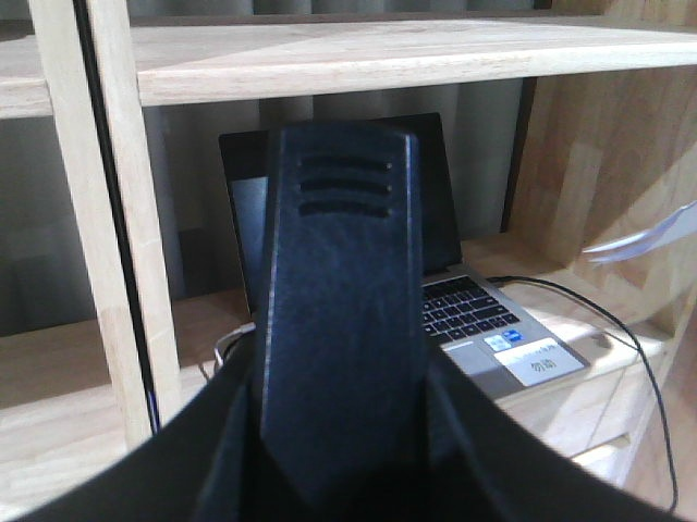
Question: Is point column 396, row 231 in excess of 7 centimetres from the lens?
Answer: Yes.

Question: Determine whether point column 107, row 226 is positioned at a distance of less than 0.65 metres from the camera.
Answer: Yes.

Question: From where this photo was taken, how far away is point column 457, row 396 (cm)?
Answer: 8.3 centimetres.

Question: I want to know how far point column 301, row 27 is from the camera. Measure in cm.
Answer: 47.3 centimetres.

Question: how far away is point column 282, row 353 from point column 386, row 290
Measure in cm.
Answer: 2.1 centimetres.

